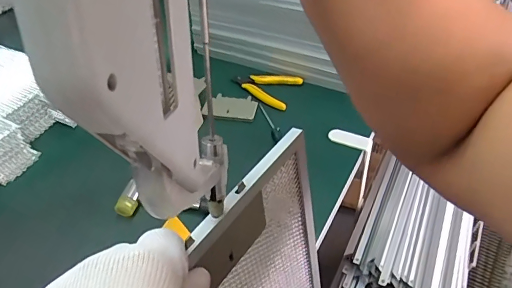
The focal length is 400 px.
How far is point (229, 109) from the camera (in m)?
0.660
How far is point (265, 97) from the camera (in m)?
0.678
